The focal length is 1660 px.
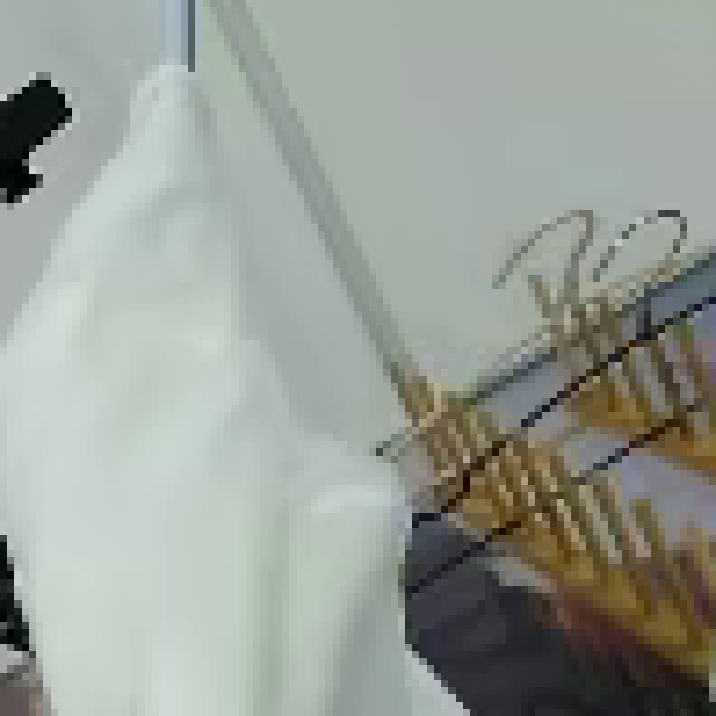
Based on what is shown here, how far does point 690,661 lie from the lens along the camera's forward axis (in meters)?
0.770

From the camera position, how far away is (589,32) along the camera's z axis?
1128mm

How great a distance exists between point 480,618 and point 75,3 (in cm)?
44.3

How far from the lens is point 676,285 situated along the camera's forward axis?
116.0 cm

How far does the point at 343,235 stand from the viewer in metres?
1.118

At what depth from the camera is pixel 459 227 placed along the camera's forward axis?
1139mm

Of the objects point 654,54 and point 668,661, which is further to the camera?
point 654,54

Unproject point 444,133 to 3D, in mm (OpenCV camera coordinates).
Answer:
(55, -145, 1117)

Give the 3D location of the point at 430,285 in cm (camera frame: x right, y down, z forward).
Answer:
(4.8, -4.8, 114.4)

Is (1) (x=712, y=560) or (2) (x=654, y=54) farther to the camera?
(2) (x=654, y=54)

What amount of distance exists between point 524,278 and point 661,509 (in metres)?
0.301

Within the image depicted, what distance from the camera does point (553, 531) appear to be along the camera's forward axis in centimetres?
91.8

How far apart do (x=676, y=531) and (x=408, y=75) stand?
1.241 feet

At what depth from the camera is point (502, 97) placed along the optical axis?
1.122 m

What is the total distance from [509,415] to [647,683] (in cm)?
29.8

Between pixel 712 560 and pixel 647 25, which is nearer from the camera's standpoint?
pixel 712 560

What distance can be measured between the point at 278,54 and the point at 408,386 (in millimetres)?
243

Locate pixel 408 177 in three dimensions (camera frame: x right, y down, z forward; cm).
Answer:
(3.2, -11.7, 111.8)

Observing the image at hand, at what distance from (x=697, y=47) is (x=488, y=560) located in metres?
0.411

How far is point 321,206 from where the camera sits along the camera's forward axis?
1.109 meters

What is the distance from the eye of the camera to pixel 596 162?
1.156 m
